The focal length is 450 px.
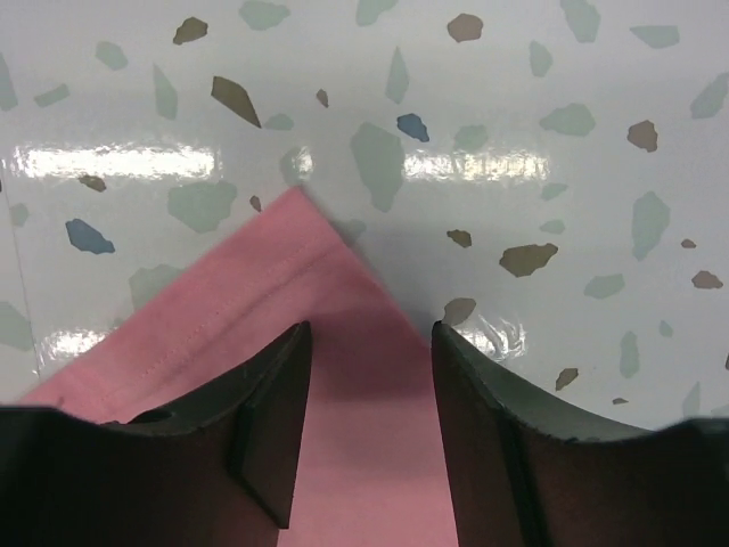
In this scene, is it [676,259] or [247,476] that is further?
[676,259]

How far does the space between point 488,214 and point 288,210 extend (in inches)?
2.51

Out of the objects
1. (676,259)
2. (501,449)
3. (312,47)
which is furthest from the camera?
(676,259)

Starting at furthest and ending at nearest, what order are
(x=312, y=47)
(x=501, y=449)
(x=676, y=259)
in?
(x=676, y=259) → (x=312, y=47) → (x=501, y=449)

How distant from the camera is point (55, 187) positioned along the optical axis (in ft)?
0.450

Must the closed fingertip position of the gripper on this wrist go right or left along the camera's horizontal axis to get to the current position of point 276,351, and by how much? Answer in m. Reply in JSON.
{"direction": "left", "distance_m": 0.024}

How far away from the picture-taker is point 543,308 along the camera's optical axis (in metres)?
0.153

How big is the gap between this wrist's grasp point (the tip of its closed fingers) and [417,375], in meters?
0.024

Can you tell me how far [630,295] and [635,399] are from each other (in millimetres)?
41

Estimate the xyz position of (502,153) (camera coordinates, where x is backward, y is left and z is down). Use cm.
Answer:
(-14.0, -4.1, -4.0)

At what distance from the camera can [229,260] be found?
145 mm

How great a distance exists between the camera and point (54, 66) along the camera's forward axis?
0.423 ft

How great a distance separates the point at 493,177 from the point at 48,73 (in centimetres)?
13.6

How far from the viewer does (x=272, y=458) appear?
0.304 ft

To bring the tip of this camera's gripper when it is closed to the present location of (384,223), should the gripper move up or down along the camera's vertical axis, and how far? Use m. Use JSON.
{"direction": "up", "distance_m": 0.036}

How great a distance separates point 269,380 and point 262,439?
0.045ft

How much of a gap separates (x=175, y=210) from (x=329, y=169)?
50 millimetres

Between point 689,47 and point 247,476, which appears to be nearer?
point 247,476

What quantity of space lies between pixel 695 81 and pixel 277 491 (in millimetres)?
166

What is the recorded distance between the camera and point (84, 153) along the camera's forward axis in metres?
0.135

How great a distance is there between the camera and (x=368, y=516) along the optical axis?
17.2 centimetres

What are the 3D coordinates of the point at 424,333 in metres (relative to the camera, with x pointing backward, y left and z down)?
(-0.154, -0.017, 0.018)

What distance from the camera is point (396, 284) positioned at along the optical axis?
149mm

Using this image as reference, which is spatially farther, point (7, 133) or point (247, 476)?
point (7, 133)

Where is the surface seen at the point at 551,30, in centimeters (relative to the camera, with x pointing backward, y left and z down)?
(-13.2, -5.3, -7.4)

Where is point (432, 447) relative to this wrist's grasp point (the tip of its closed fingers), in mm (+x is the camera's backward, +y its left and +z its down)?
(-16, -23, 44)

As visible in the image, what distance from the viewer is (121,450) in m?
0.043
